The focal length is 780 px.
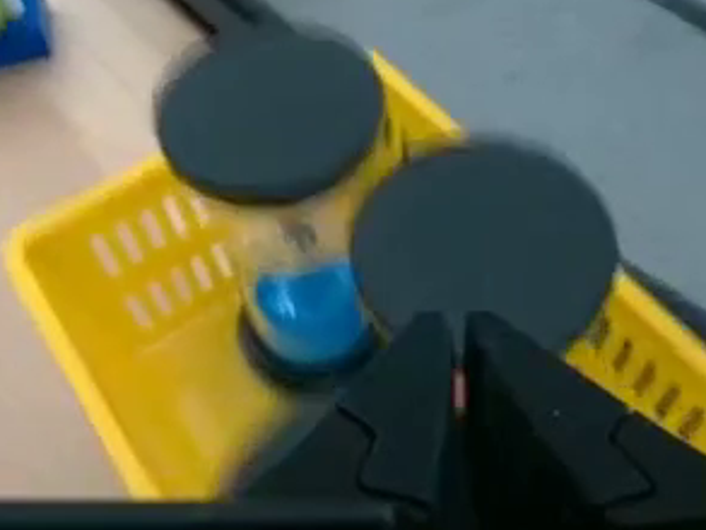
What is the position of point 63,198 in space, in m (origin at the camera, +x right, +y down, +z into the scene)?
(-0.100, -0.023, 0.271)

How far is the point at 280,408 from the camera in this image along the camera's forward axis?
0.733ft

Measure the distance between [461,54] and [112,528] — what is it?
4.894ft

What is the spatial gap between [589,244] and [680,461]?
0.068m

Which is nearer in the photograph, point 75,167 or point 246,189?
point 246,189

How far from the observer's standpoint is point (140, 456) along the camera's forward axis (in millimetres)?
165

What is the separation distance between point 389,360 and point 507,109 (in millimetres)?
1344

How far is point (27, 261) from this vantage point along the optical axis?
189mm

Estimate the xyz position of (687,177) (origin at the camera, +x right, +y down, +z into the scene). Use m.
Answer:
(0.559, -0.147, 1.272)

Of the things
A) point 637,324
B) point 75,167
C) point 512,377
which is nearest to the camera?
point 512,377

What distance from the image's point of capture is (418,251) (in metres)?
0.131

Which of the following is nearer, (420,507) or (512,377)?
(420,507)

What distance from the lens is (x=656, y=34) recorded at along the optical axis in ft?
4.758

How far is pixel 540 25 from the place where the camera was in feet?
4.855

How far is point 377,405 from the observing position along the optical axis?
0.076 meters

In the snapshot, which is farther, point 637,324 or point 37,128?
point 37,128

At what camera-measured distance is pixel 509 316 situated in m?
0.123

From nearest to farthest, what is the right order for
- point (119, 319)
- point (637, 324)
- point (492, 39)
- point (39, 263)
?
point (637, 324), point (39, 263), point (119, 319), point (492, 39)

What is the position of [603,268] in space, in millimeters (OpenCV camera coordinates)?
(41, 0, 126)

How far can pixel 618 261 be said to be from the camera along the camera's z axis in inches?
4.99

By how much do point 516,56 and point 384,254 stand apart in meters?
1.401

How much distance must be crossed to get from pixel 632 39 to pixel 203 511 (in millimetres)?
1574

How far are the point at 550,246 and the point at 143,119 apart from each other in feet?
0.657
